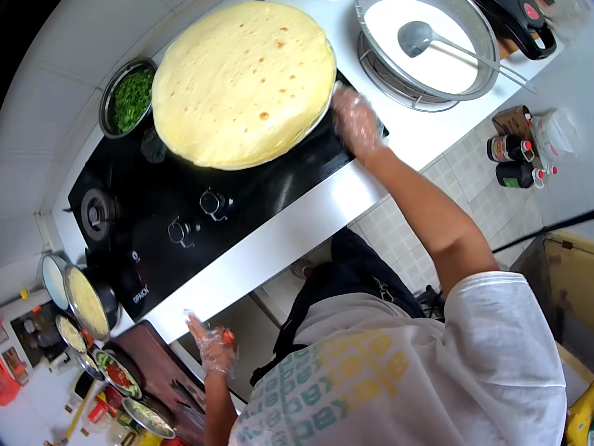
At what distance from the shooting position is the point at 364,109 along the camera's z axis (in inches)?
13.14

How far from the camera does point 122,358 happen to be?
1.665 feet

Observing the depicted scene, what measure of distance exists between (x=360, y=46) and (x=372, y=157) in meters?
0.254

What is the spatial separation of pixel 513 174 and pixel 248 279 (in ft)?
5.104

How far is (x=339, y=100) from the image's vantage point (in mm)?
345

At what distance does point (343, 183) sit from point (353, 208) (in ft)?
0.159

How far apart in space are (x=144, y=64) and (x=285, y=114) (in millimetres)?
394

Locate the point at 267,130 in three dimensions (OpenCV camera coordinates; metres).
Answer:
(-0.041, -0.125, 0.311)

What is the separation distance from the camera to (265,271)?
1.485 ft

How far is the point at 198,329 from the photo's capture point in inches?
18.36

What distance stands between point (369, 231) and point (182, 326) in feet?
3.204

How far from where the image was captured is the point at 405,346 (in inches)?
6.48

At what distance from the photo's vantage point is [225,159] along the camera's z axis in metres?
0.323

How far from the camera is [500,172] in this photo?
1.138m

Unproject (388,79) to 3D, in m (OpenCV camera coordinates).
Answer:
(0.170, -0.268, 0.371)

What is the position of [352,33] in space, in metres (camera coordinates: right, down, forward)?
(0.109, -0.382, 0.368)

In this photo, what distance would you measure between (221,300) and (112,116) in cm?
50.9

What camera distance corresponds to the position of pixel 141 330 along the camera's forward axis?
1.626 feet
